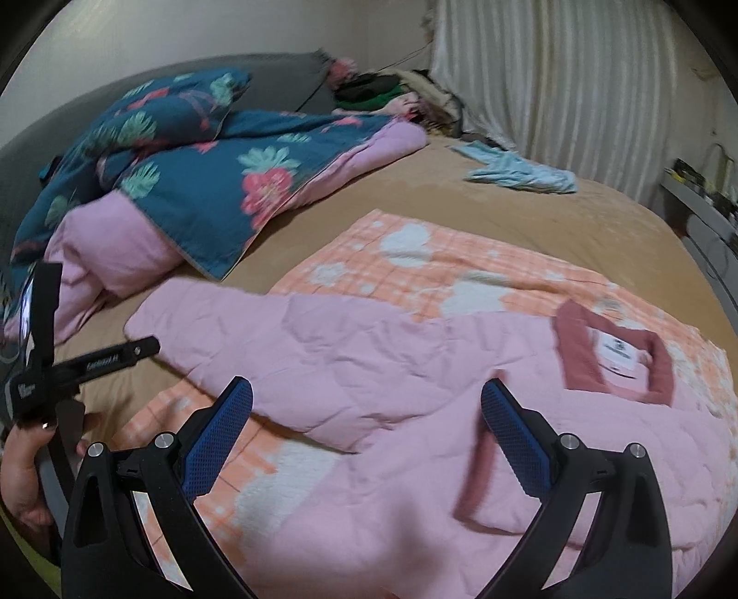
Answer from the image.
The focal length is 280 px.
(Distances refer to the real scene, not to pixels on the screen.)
Distance (the point at column 541, row 282, the point at column 470, row 472) - 35 cm
the point at column 463, row 372 depth from viewpoint - 28 cm
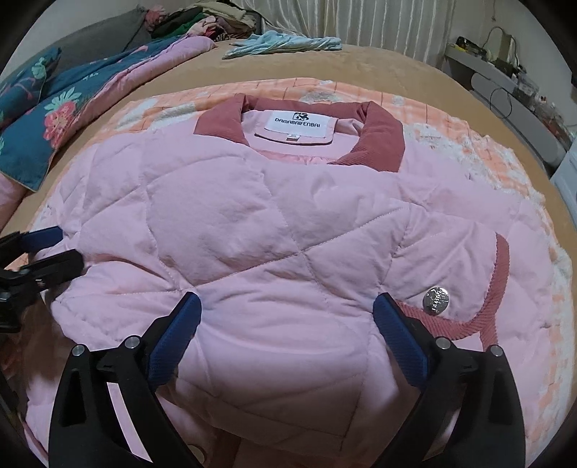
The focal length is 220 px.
Distance (the point at column 243, row 112, the point at column 384, row 373) - 29 cm
the point at column 384, row 373 depth from viewpoint - 8 cm
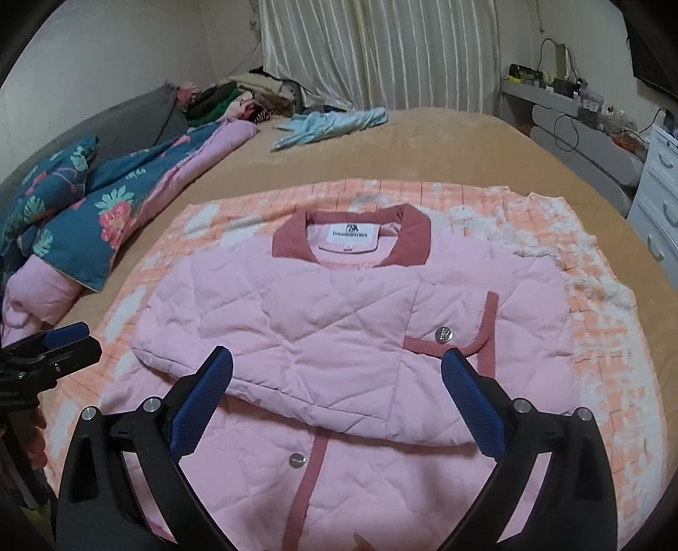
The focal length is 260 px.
Distance (the point at column 473, row 347, the point at column 187, row 394) - 20 cm
the point at column 473, row 347 depth from viewpoint - 19 cm
